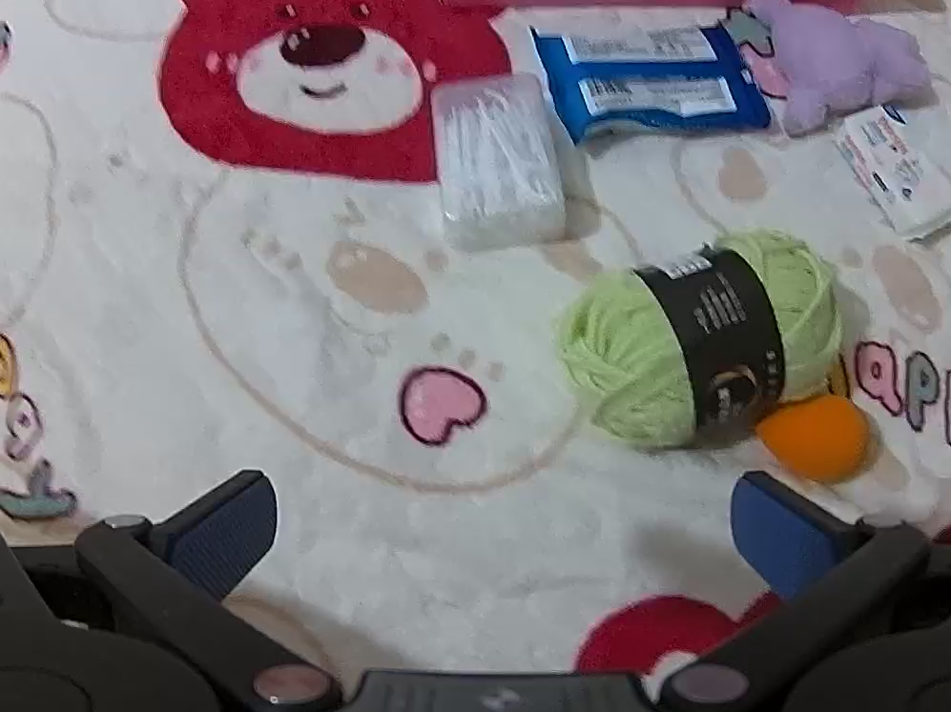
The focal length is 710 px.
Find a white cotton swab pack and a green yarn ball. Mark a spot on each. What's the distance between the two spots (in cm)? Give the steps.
White cotton swab pack: pixel (499, 163), depth ≈ 34.4 cm
Green yarn ball: pixel (699, 339), depth ≈ 25.7 cm
Difference across the image ≈ 11.1 cm
Depth difference = 34.4 - 25.7 = 8.7 cm
Distance = sqrt(difference across the image^2 + depth difference^2) = sqrt(11.1^2 + 8.7^2) = 14.1 cm
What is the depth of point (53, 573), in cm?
7.8
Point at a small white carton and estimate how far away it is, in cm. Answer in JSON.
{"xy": [895, 172], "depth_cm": 34.6}
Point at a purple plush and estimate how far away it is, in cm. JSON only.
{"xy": [842, 63], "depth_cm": 36.0}
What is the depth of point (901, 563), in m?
0.081
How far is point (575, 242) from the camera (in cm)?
35.2
